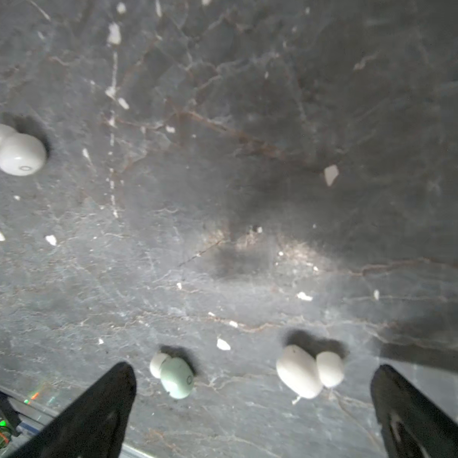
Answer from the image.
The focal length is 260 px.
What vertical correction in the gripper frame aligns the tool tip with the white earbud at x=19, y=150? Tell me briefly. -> Shift 0.067 m up.
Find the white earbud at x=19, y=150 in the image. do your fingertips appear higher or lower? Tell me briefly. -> In the image, the fingertips appear lower than the white earbud at x=19, y=150.
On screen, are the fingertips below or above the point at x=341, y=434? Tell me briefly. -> In the 2D image, the fingertips are above the point at x=341, y=434.
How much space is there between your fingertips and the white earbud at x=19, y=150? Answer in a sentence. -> The white earbud at x=19, y=150 is located 0.130 m from the end effector's fingertips.
